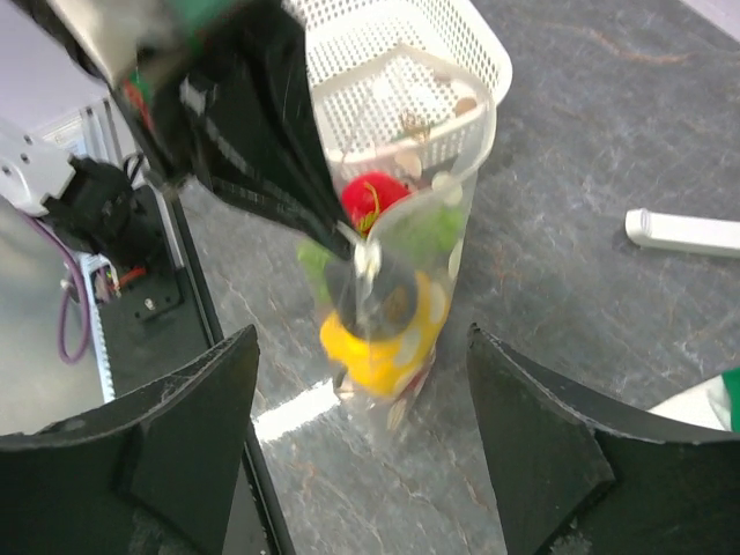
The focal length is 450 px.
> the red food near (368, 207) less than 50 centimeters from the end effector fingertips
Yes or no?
Yes.
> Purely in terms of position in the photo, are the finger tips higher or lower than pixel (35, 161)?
Lower.
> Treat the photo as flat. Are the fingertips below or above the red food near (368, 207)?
Below.
